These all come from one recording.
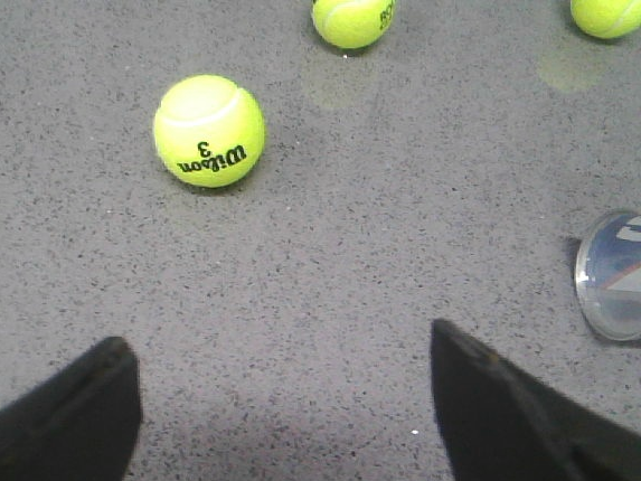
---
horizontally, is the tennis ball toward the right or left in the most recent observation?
Left
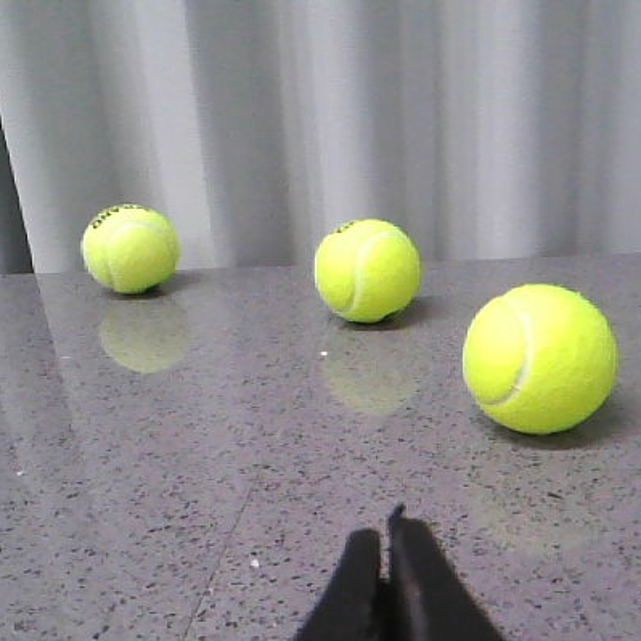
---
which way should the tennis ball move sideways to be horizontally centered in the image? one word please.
Left
